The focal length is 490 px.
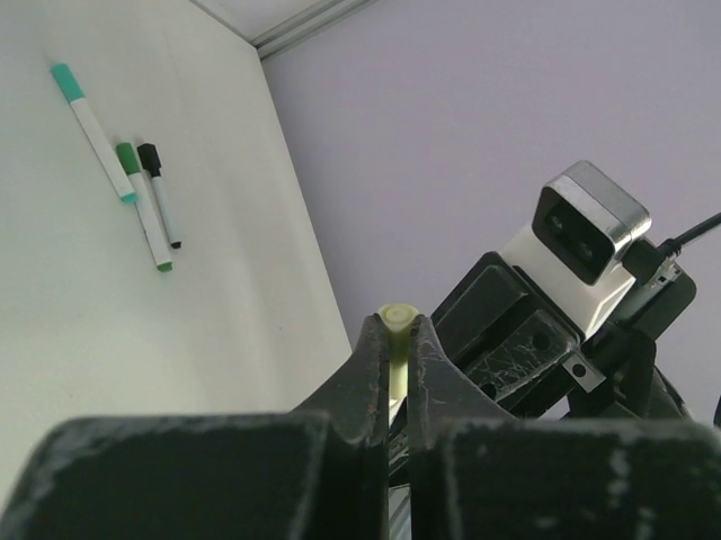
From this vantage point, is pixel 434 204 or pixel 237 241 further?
pixel 434 204

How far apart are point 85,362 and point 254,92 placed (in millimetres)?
508

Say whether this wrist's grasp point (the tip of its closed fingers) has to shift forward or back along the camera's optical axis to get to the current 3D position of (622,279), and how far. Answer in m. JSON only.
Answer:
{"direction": "forward", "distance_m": 0.060}

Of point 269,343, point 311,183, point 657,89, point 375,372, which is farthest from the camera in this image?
point 311,183

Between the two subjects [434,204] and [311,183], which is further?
[311,183]

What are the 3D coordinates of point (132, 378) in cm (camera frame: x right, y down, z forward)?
(-17.4, 8.4, 38.9)

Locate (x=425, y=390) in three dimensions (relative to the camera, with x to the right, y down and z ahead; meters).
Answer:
(0.012, 0.022, 0.088)

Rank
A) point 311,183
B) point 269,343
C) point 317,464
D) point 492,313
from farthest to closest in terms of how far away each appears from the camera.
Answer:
point 311,183 > point 269,343 > point 492,313 > point 317,464

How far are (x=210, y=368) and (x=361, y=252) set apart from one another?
376mm

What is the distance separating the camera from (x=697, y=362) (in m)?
0.61

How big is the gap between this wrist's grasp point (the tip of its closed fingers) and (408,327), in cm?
1.9

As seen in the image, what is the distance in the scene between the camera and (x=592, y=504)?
29 mm

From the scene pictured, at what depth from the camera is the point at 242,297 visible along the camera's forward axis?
548 millimetres

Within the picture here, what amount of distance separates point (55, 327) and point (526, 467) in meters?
0.39

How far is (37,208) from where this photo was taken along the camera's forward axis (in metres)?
0.37

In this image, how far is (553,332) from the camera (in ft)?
0.66

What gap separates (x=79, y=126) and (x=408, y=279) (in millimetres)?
478

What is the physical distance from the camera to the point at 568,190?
198mm

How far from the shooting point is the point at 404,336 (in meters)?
0.13

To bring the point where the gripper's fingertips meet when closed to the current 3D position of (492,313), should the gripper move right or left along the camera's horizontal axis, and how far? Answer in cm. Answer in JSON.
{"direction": "right", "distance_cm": 4.7}

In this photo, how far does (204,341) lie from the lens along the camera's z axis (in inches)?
18.60

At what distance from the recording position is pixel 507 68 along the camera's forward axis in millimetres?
702

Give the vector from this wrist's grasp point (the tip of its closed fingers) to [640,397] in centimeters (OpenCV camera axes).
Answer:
(15.4, 5.8, 12.3)

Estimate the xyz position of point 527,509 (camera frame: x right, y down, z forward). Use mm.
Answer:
(11, 15, 30)

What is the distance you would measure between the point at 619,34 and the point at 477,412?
752 mm

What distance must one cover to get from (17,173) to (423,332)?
362mm

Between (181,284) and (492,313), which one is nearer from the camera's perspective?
(492,313)
